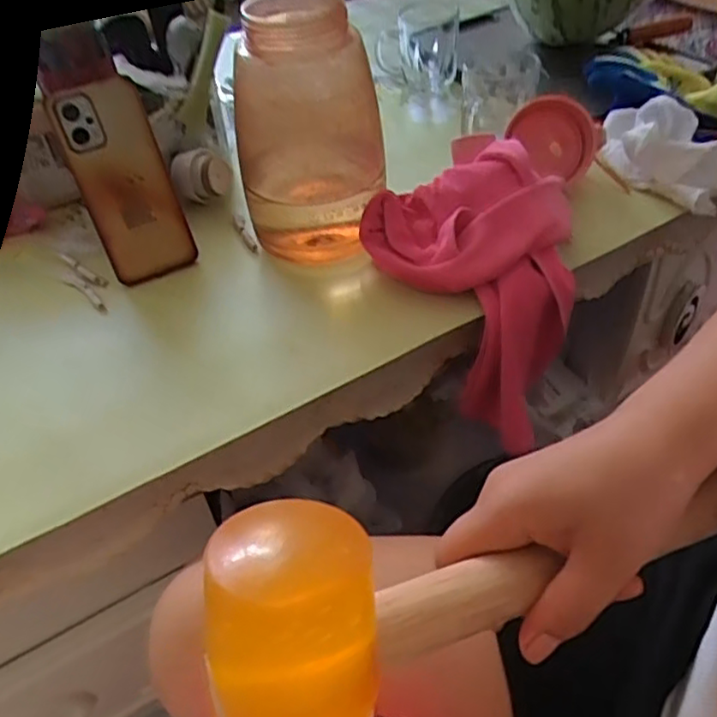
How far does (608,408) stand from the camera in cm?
84.3

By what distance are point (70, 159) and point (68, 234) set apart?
0.464ft

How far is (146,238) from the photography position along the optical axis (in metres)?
0.566

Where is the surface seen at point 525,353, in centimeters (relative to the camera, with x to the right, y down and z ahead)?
(14.6, -0.4, 55.5)

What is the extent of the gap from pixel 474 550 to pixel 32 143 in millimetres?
610

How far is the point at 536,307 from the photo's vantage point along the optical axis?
0.525m

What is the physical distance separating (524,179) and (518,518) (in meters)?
0.334

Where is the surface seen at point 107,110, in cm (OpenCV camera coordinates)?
(-21.0, -20.7, 52.7)

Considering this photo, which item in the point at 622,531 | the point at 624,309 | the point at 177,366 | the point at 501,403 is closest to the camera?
the point at 622,531

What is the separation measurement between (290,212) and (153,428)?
21.1 cm

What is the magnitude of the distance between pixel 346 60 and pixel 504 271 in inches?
8.16

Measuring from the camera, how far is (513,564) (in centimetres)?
27.4

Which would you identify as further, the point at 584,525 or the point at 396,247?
the point at 396,247

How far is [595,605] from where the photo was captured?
264 millimetres

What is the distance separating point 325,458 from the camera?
65.1 centimetres

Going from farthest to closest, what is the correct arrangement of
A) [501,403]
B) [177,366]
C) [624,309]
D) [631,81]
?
[624,309], [631,81], [501,403], [177,366]

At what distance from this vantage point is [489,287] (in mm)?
513

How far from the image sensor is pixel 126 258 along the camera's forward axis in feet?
1.842

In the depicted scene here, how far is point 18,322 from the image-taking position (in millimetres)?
567

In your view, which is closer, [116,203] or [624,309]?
[116,203]

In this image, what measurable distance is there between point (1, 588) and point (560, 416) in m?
0.637

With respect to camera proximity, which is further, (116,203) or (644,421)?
(116,203)

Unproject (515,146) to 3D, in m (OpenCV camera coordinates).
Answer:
(0.130, -0.177, 0.530)
